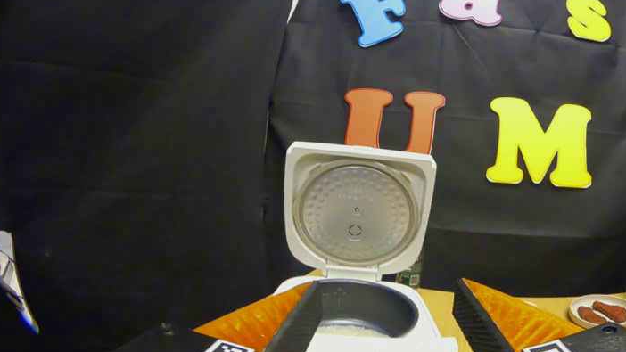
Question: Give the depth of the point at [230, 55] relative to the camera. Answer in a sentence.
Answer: The distance from the camera to the point at [230, 55] comes out to 0.794 metres.

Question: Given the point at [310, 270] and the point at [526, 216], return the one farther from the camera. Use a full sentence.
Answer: Comparing the point at [526, 216] and the point at [310, 270], the more distant object is the point at [310, 270].

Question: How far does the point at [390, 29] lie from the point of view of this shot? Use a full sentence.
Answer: The point at [390, 29] appears at a camera distance of 0.808 metres.

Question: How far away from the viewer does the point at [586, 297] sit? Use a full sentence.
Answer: Relative to the camera, the point at [586, 297] sits at a depth of 0.405 metres.

